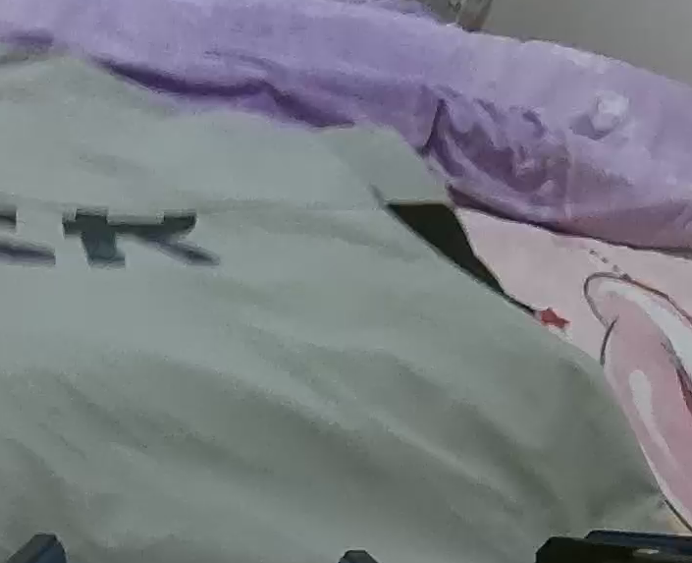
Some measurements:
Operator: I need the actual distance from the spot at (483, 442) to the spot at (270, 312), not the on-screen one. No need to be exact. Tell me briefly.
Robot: About 83 millimetres apart.
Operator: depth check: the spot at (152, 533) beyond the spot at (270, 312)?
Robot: no
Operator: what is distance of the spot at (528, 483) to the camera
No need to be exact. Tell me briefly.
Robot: Approximately 227 millimetres.
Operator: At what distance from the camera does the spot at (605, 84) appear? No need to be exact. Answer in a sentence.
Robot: It's about 860 millimetres away.
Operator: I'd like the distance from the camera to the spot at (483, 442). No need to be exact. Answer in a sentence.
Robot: I'd say 229 millimetres.
